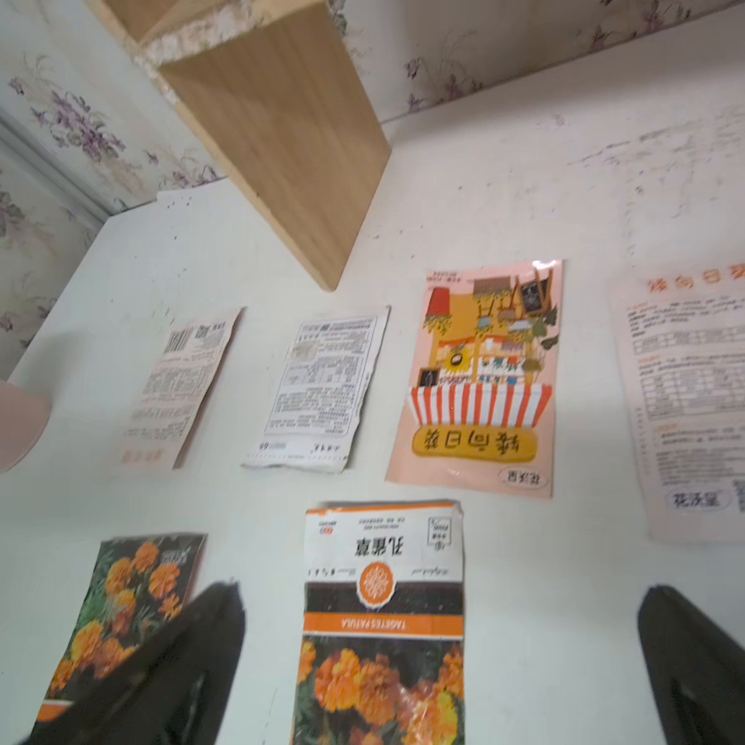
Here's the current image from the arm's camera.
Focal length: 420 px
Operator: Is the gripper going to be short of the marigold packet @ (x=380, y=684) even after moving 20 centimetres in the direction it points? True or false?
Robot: False
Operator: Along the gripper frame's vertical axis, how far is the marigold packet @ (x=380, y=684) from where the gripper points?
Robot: The gripper's vertical error to the marigold packet @ (x=380, y=684), expressed in its own frame, is 166 millimetres down.
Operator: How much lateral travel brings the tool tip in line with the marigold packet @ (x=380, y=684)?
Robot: For the marigold packet @ (x=380, y=684): 31 millimetres to the left.
